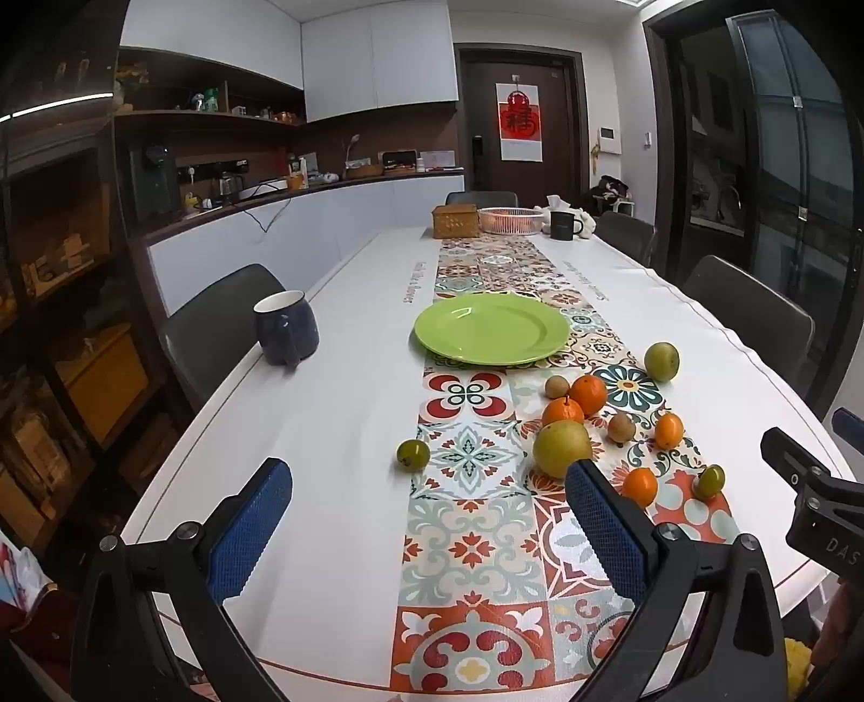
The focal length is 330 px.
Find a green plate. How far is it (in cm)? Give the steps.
Location: (478, 328)
Edges: (414, 327), (569, 330)
Apparent span = √((569 - 414)² + (330 - 327)²) = 155 px
Real span ≈ 21.7 cm
Depth = focal length × real span / apparent span = 330 × 21.7 / 155 = 46.2 cm
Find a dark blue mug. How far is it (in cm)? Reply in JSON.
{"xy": [286, 330], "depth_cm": 39.6}
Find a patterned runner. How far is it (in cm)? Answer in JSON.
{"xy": [508, 600], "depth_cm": 17.4}
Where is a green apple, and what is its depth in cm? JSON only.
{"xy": [562, 442], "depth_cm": 23.3}
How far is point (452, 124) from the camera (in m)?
1.89
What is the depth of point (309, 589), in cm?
18.6
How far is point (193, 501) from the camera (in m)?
0.25
